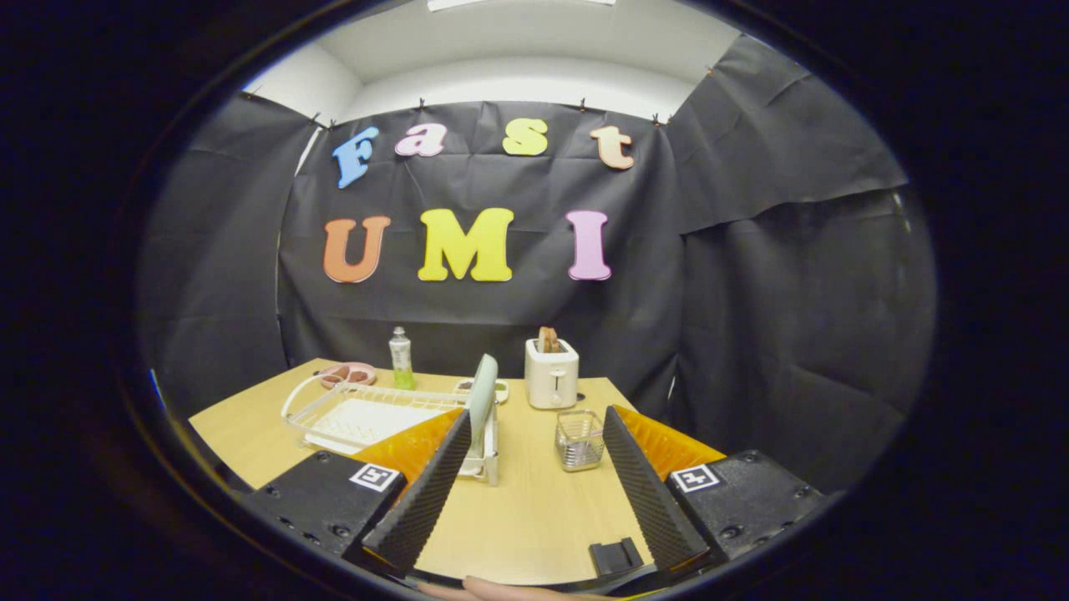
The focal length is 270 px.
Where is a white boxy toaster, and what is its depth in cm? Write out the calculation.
Pixel: (550, 372)
Edges: (524, 373), (577, 373)
Span in the image = 577 - 524 = 53 px
Actual span ≈ 13.1 cm
Distance = focal length * actual span / span in the image = 270 * 13.1 / 53 = 66.7 cm
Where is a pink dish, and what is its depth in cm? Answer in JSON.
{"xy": [347, 372], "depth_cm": 70.7}
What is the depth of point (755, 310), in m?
0.609
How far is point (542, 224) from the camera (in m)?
0.981
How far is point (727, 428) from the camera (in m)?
0.621
